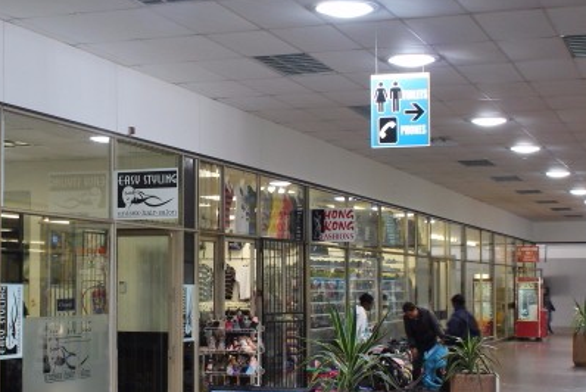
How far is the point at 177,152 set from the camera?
1308 centimetres

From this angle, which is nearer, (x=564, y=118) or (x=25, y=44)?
(x=25, y=44)

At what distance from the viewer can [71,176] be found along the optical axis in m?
10.9

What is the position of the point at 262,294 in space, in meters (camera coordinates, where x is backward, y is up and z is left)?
(-15.33, -1.31, 0.41)

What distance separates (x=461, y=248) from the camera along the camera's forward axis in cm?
2841

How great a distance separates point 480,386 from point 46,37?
5.64m

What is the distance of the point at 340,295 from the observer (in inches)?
742

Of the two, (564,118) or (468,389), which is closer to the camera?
(468,389)

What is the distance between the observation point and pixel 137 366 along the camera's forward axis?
521 inches

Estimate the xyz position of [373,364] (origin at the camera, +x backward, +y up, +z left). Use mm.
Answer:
(-7543, -1098, -519)

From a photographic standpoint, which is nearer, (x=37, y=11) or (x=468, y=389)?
(x=37, y=11)

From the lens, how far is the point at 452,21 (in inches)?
402

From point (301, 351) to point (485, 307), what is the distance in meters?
15.2

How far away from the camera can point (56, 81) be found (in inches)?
421

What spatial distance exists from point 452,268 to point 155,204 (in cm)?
1633

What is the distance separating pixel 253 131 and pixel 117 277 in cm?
395

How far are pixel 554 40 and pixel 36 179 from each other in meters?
4.99

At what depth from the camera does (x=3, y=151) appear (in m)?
9.84

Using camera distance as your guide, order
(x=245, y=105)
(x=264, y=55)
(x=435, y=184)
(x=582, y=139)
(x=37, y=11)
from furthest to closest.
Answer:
(x=435, y=184) → (x=582, y=139) → (x=245, y=105) → (x=264, y=55) → (x=37, y=11)

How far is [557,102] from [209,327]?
511 centimetres

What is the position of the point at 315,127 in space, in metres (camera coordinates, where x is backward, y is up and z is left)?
(-16.51, 0.98, -0.32)

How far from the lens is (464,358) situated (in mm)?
11807

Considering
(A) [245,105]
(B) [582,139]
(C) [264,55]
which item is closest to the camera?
(C) [264,55]
